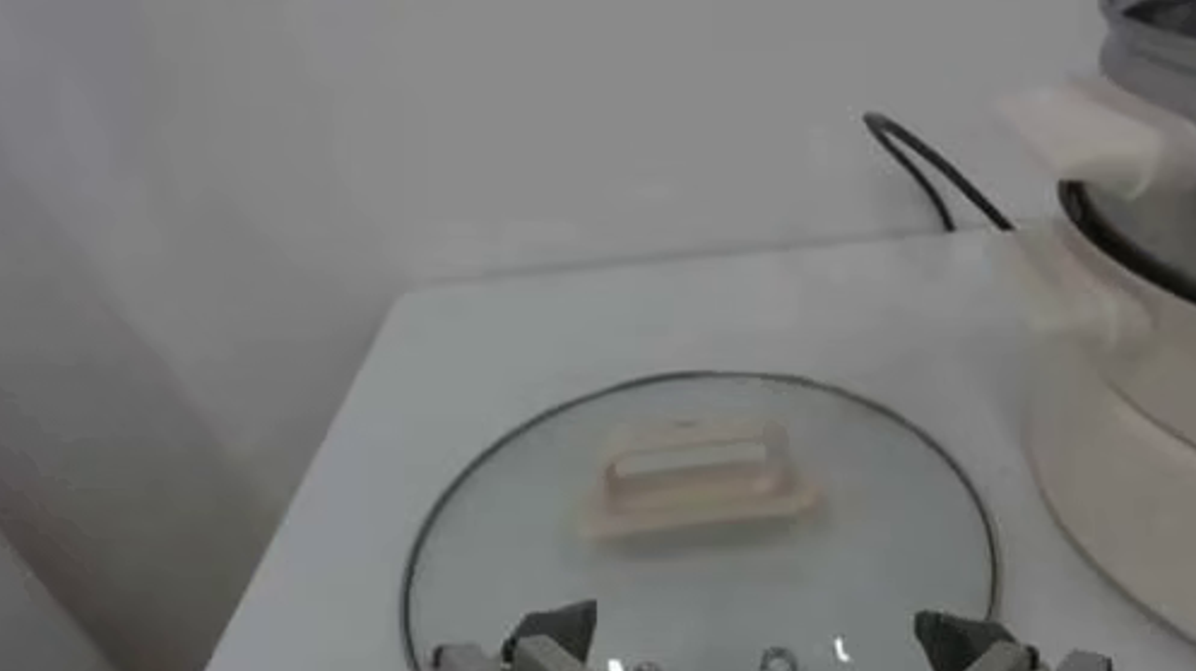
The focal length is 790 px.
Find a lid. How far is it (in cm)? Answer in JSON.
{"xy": [742, 506], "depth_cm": 34.9}
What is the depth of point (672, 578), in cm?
35.9
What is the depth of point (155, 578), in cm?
75.4
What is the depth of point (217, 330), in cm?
61.7
